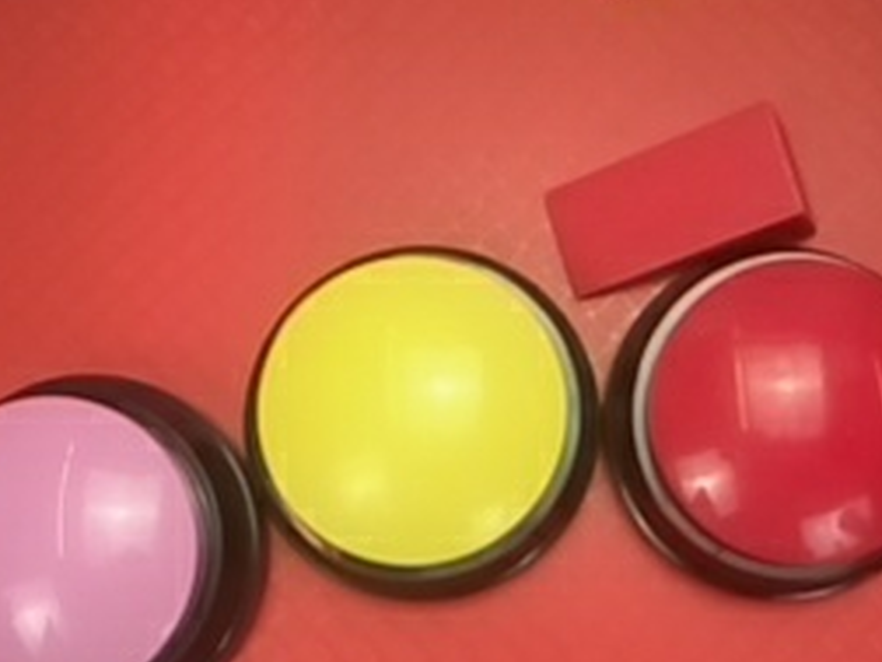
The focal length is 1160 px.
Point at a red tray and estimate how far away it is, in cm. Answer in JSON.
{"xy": [68, 99], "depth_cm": 30.9}
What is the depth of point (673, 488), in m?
0.27
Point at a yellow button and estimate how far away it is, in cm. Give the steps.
Pixel: (418, 415)
Opposite edges: (277, 510), (565, 330)
Size in pixels = sqrt((565 - 277)^2 + (510 - 330)^2) = 340 px
Physical size ≈ 7.9 cm
Depth = focal length * physical size / size in pixels = 1160 * 7.9 / 340 = 27.0 cm
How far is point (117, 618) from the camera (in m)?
0.26
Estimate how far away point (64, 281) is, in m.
0.30
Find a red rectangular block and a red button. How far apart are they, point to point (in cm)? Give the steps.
Red rectangular block: pixel (677, 197), depth ≈ 29.1 cm
Red button: pixel (796, 415), depth ≈ 26.9 cm
Difference in the image plane ≈ 6.2 cm
Depth difference = 29.1 - 26.9 = 2.2 cm
Straight-line distance = sqrt(difference in the image plane^2 + depth difference^2) = sqrt(6.2^2 + 2.2^2) = 6.6 cm
